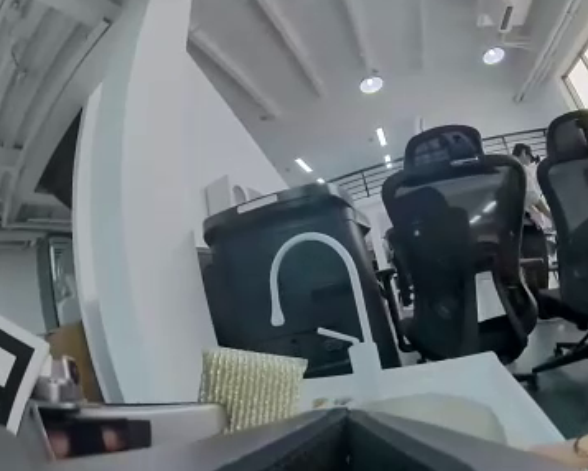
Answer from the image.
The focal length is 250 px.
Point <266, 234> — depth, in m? roughly 0.789 meters
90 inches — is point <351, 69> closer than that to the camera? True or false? false
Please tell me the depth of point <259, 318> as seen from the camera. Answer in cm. roughly 74.9 centimeters
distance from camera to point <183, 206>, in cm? roughly 79.9 centimeters
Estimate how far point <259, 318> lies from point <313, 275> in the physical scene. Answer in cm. roughly 21.7 centimeters
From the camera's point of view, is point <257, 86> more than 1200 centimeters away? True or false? false
